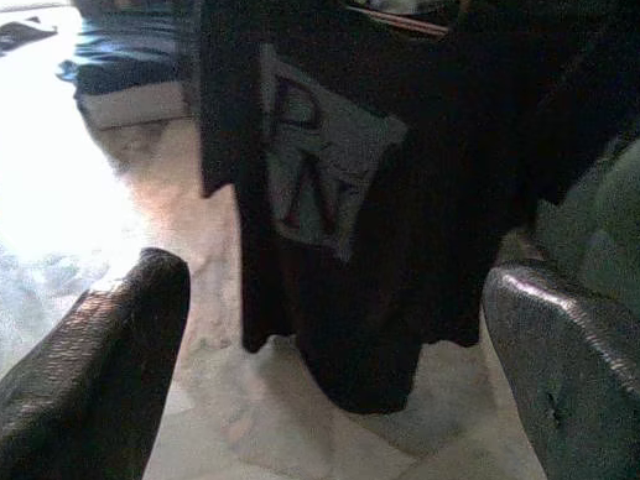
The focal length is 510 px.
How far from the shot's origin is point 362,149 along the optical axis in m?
0.590

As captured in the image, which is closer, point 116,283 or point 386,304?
point 116,283

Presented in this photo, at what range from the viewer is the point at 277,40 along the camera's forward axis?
557mm

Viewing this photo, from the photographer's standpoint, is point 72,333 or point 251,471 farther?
point 251,471

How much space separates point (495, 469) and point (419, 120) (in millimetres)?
633

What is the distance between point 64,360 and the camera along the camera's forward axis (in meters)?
0.063

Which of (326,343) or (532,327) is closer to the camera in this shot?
(532,327)

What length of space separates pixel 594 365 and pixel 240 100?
23.97 inches

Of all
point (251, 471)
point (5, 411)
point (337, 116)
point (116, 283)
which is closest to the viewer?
point (5, 411)

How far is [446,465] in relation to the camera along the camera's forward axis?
0.846 meters

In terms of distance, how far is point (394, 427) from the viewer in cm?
88.6

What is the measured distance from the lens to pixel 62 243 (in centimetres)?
120.7

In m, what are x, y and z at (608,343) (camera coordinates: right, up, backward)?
(0.039, -0.014, -0.068)

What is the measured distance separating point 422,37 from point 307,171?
0.233m

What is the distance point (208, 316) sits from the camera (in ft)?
3.436

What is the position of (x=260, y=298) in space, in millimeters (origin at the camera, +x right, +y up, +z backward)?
(-104, -102, -873)

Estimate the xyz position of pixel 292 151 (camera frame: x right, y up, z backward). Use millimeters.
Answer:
(-35, 113, -643)

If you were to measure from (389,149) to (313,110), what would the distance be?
0.102m

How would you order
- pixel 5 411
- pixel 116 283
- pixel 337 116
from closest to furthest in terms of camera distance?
pixel 5 411 < pixel 116 283 < pixel 337 116

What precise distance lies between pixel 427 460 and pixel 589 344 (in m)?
0.872

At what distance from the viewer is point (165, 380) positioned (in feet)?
0.285

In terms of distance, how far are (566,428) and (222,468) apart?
0.848 m

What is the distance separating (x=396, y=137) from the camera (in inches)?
21.89
